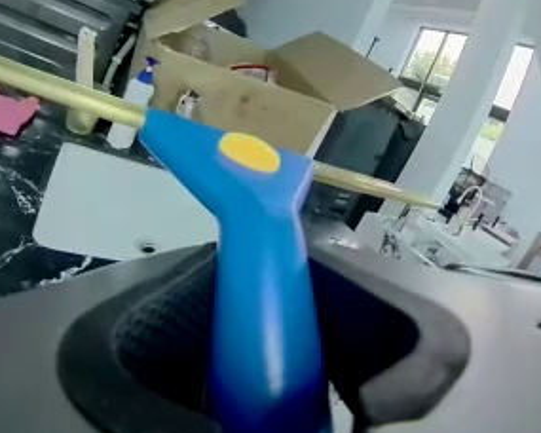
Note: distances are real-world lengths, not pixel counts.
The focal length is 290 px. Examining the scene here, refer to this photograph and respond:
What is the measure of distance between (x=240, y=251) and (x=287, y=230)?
0.018 metres

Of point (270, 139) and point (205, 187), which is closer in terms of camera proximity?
point (205, 187)

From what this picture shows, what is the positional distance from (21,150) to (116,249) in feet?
0.762

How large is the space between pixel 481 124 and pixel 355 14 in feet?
3.376

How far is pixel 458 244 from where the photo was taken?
1.627 m

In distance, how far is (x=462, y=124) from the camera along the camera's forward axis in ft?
4.496

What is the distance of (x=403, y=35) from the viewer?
14.717 feet

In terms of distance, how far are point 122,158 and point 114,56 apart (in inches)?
16.21

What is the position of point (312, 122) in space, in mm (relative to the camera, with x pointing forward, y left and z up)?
(788, -123, 263)

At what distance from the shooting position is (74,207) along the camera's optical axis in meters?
0.351

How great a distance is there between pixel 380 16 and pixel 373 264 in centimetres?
123.6

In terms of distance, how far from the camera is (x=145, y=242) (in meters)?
0.387

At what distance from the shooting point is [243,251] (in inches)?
4.14

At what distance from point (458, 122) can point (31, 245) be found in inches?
70.60

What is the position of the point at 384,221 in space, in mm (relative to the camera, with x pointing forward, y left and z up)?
(1275, -501, -38)

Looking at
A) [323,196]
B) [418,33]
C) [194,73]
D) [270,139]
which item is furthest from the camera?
[418,33]

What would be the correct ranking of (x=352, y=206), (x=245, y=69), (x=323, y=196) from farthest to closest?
(x=352, y=206)
(x=323, y=196)
(x=245, y=69)

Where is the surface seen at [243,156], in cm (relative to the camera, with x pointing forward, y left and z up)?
(12.4, 1.2, 2.6)

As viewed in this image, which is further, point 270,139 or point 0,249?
point 270,139

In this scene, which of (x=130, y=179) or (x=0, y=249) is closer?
(x=0, y=249)

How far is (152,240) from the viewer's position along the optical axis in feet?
1.310

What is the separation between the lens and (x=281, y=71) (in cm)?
102.4

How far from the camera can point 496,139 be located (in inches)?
177.30
